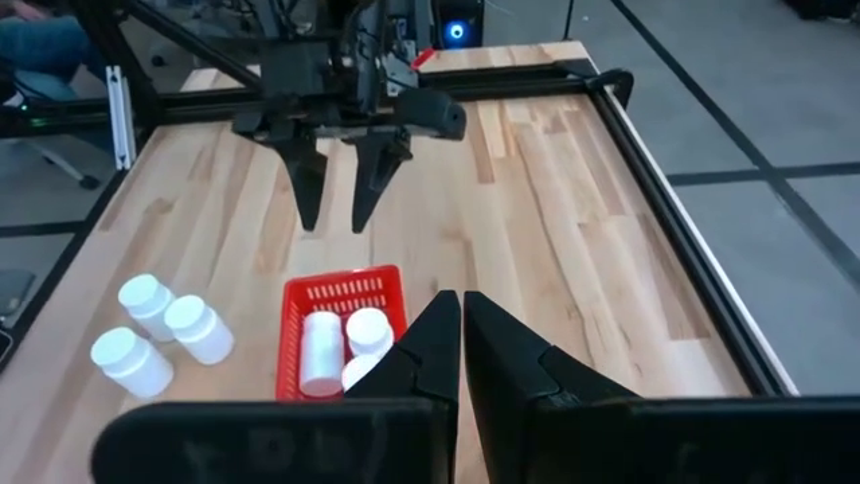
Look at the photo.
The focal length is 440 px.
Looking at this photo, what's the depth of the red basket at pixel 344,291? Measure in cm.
44.7
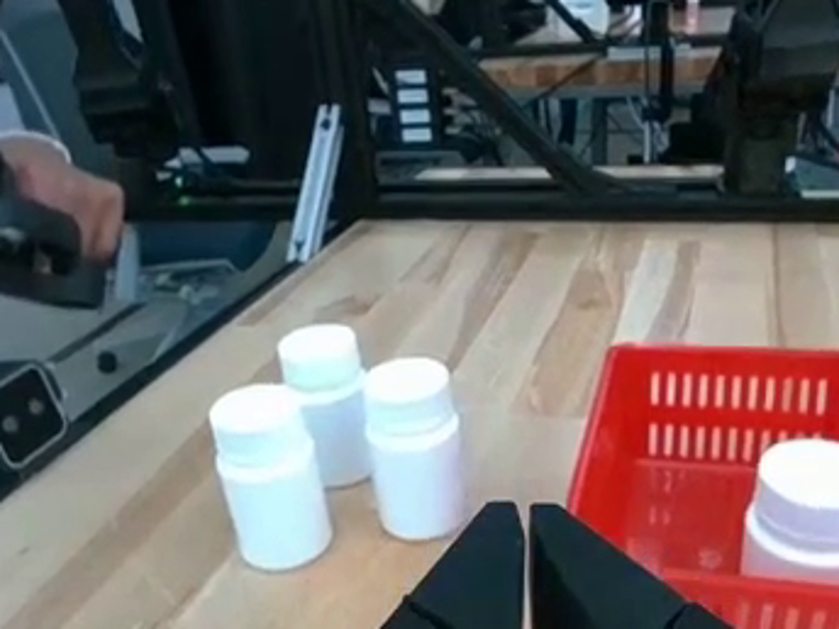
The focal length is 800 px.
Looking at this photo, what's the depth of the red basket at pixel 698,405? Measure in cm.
35.7
